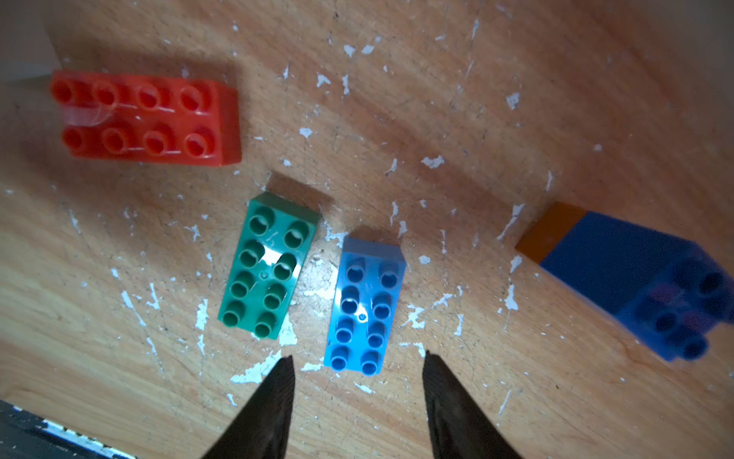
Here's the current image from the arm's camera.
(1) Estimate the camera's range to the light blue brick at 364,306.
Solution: 0.13 m
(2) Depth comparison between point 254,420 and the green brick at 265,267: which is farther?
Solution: the green brick at 265,267
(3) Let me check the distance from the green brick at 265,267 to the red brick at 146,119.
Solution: 0.07 m
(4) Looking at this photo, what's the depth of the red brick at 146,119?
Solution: 0.10 m
